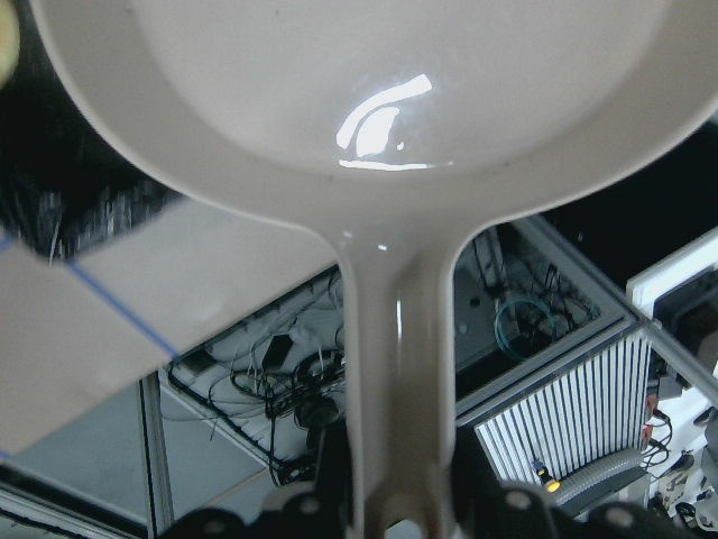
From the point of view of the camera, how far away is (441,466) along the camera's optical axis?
0.453 ft

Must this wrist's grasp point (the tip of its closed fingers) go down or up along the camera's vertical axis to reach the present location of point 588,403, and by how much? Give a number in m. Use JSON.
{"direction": "down", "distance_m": 0.245}

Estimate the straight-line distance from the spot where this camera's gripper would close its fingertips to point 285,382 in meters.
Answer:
1.62

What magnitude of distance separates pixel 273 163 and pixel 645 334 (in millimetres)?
1083

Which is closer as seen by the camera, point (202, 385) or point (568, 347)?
point (568, 347)

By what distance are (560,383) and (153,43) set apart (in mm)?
1063

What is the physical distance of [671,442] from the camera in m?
1.61

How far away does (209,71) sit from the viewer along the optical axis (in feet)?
0.64

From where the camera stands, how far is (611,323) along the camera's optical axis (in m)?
1.08

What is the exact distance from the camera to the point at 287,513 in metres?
0.11

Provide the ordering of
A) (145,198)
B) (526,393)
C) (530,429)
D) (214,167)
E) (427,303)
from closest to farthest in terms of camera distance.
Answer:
(427,303), (214,167), (145,198), (526,393), (530,429)

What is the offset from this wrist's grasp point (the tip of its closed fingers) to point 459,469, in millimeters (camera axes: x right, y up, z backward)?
(14, 6, 24)

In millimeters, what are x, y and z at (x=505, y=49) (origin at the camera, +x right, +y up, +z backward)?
(54, 83, -194)

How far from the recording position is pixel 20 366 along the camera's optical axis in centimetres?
55.9

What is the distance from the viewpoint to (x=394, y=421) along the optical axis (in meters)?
0.14

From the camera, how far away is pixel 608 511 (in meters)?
0.11

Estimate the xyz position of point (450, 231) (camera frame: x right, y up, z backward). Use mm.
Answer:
(28, 12, -164)

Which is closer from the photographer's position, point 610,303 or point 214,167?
point 214,167

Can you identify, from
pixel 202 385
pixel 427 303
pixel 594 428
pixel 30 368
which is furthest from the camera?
pixel 202 385

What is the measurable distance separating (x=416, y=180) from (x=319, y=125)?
0.04 m

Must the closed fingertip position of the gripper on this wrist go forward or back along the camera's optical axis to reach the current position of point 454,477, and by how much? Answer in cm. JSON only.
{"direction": "back", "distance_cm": 2.0}

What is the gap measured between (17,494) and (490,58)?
6.922 ft

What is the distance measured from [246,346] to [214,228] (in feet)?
3.56

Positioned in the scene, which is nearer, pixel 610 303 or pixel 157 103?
pixel 157 103

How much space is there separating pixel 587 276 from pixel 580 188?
1.09 metres

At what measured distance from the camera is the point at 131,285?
1.809 ft

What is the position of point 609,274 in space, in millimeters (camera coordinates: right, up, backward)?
(562, -7, -1173)
